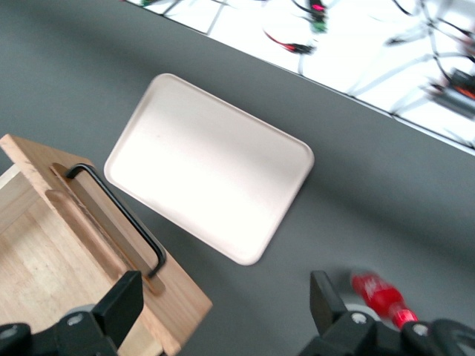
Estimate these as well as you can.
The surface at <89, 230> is 28.8 cm above the tabletop.
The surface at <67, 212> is 29.3 cm above the tabletop.
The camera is 57.6 cm above the tabletop.
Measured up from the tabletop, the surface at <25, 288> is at 19.8 cm.
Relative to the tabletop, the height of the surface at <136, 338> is 24.4 cm.
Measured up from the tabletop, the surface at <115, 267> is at 28.9 cm.
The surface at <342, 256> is 0.0 cm above the tabletop.
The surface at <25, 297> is 19.7 cm above the tabletop.
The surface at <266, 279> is 0.0 cm above the tabletop.
